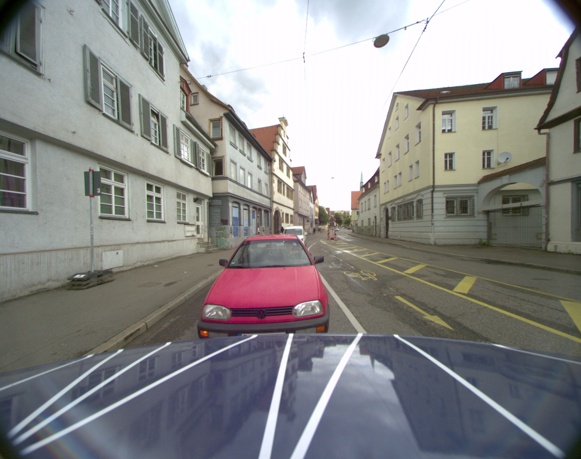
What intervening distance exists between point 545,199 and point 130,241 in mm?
19482

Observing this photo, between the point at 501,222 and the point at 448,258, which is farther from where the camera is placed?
the point at 501,222

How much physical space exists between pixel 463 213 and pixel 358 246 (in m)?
8.76

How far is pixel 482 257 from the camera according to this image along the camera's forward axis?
10.6 m

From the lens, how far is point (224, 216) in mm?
14206

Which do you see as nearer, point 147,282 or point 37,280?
point 37,280

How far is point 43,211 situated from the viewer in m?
4.75

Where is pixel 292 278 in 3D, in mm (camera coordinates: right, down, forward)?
(14, 729, 3166)

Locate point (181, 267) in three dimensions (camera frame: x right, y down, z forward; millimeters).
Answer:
(-4534, 1480, 8414)

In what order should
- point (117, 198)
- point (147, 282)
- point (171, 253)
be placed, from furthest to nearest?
point (171, 253)
point (117, 198)
point (147, 282)

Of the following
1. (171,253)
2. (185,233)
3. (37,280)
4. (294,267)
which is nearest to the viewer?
(294,267)

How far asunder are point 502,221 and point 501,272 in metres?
11.1

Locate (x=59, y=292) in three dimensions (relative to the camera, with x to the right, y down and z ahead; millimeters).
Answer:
(-5627, 1465, 4940)

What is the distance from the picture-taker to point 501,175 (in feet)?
43.8

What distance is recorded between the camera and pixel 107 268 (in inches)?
244

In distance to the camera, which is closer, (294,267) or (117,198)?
(294,267)

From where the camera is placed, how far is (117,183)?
7.03 m

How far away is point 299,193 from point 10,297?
3579cm

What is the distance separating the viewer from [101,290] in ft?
17.4

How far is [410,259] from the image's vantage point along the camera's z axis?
10.4 metres

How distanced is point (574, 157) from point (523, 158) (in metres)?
6.23

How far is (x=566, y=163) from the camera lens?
9805 millimetres

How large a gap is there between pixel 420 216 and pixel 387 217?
8908 millimetres
